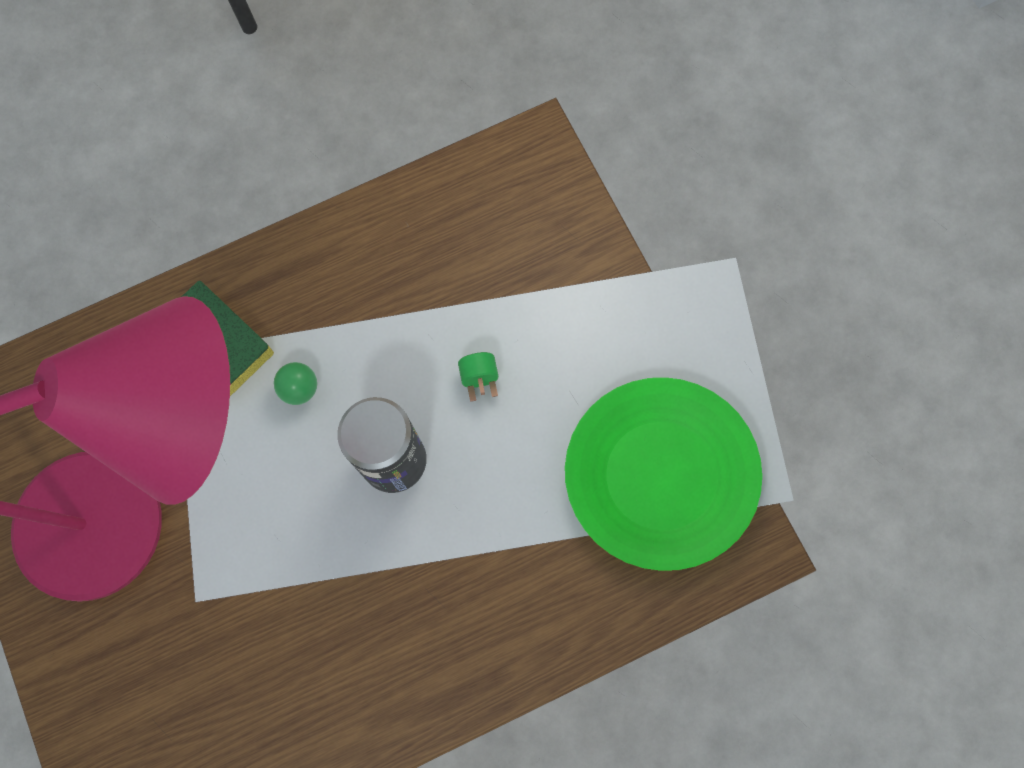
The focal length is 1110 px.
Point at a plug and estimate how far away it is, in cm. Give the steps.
Pixel: (478, 373)
Edge pixels: (474, 353), (483, 394)
Size in pixels = √((483 - 474)² + (394 - 353)²) = 42 px
Actual size ≈ 4.1 cm
Depth = focal length · actual size / size in pixels = 1110 · 4.1 / 42 = 108.4 cm
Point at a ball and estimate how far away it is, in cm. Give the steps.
Pixel: (295, 383)
Edge pixels: (274, 383), (316, 383)
Size in pixels = 316 - 274 = 42 px
Actual size ≈ 4.0 cm
Depth = focal length · actual size / size in pixels = 1110 · 4.0 / 42 = 105.7 cm
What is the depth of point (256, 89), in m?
1.94
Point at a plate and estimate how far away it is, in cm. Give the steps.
Pixel: (663, 473)
Edge pixels: (593, 404), (733, 543)
Size in pixels = √((733 - 593)² + (543 - 404)²) = 197 px
Actual size ≈ 18.7 cm
Depth = focal length · actual size / size in pixels = 1110 · 18.7 / 197 = 105.4 cm
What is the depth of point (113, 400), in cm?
69.8
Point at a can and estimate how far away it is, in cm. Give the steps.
Pixel: (382, 444)
Edge pixels: (356, 469), (409, 421)
Size in pixels = √((409 - 356)² + (469 - 421)²) = 72 px
Actual size ≈ 6.3 cm
Depth = focal length · actual size / size in pixels = 1110 · 6.3 / 72 = 97.1 cm
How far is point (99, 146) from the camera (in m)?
1.92
